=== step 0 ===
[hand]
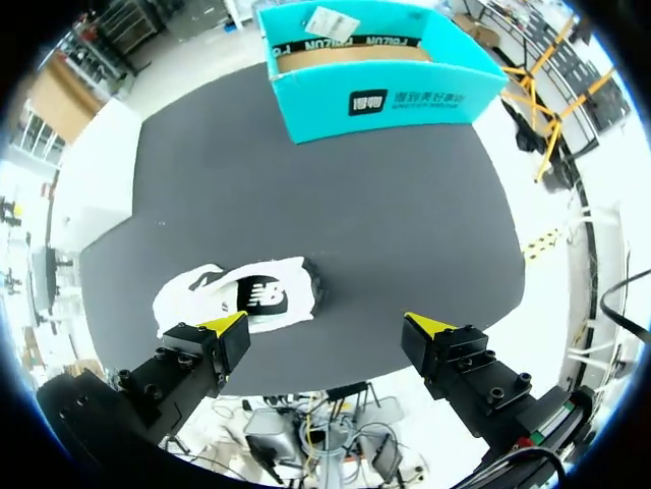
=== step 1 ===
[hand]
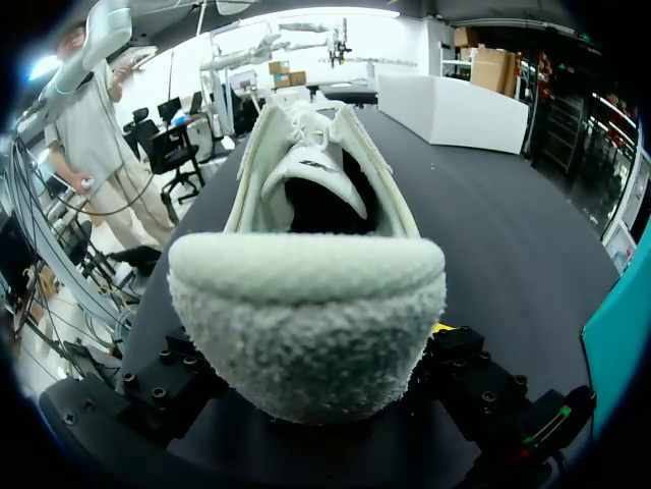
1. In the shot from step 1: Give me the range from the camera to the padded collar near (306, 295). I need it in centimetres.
3.7
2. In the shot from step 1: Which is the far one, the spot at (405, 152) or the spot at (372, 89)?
spot at (372, 89)
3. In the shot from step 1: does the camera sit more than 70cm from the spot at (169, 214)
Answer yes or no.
yes
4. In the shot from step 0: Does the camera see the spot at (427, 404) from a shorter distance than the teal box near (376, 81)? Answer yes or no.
no
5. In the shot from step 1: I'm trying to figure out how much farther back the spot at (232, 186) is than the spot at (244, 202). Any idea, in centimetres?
18.6
